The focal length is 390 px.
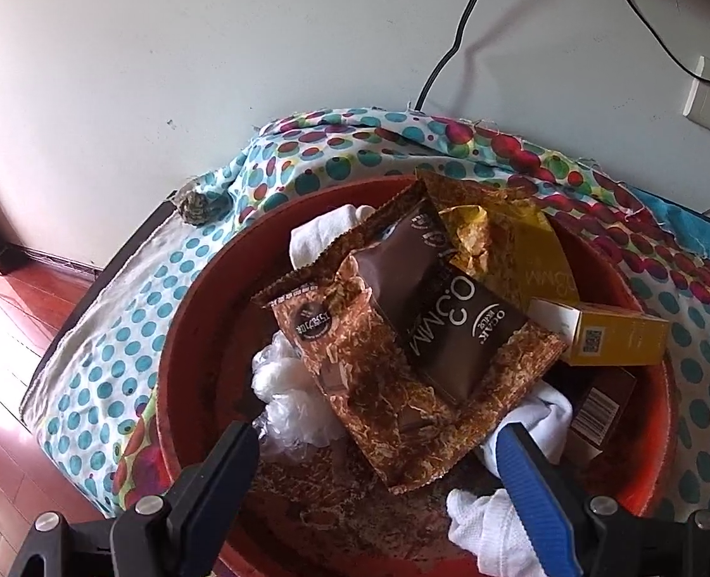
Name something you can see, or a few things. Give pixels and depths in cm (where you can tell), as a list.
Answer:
- brown snack packet (421, 350): 18.6 cm
- brown barcode box (598, 407): 18.3 cm
- red round basin (192, 337): 23.9 cm
- yellow packet (528, 254): 23.8 cm
- crumpled clear plastic bag (288, 394)
- yellow box (610, 334): 16.9 cm

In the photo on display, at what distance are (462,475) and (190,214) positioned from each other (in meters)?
0.539

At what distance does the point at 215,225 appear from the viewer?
23.06 inches

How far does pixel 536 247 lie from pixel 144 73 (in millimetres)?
635

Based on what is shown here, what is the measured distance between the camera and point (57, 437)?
35.7cm

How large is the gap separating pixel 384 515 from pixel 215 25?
58.0 centimetres

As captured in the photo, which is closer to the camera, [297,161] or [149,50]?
[297,161]

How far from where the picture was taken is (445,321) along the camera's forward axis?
7.25 inches

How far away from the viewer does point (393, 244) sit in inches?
7.68

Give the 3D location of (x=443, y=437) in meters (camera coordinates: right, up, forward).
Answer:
(0.042, -0.072, 0.176)

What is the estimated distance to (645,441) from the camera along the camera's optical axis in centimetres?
17.7

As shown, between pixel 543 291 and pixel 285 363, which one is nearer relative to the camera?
pixel 285 363

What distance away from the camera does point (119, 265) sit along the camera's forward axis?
550 millimetres

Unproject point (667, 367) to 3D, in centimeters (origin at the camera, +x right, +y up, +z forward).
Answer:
(20.0, -4.6, 18.7)

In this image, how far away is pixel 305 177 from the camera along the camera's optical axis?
0.353m

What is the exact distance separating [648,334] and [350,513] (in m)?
0.195

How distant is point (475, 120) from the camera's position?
421 mm

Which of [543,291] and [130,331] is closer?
[543,291]
